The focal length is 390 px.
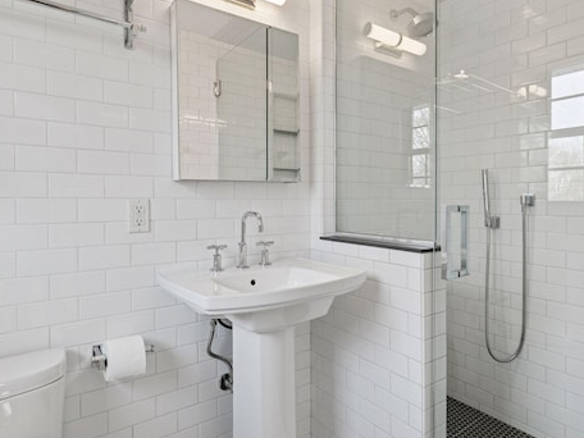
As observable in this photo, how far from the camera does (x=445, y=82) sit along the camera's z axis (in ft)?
5.89

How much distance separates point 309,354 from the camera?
2036mm

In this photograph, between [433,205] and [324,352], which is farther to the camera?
[324,352]

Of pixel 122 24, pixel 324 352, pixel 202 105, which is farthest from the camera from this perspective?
pixel 324 352

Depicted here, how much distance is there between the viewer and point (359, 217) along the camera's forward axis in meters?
1.91

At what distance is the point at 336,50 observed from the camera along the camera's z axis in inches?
77.7

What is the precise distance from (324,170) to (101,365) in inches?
50.1

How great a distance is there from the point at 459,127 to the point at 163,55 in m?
1.35

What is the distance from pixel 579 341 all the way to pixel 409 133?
3.99ft

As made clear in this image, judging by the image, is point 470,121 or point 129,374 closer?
point 129,374

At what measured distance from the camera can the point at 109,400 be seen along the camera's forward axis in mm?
1472

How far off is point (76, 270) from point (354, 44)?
1.62m

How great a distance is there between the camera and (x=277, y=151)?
183cm

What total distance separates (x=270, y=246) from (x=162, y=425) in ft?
2.85

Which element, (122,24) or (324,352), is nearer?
(122,24)

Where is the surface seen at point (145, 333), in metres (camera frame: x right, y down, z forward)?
(-0.58, 0.45, 1.55)

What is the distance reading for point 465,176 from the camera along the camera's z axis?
1732 mm

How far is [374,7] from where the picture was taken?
6.11 feet

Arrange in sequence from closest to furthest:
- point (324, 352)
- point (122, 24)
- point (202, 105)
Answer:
1. point (122, 24)
2. point (202, 105)
3. point (324, 352)

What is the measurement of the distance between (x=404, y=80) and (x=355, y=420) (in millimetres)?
1566

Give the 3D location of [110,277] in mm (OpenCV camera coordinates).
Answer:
(-682, 217, 1462)

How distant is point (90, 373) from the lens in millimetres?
1435

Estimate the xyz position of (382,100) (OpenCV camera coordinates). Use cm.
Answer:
(44, -58, 185)
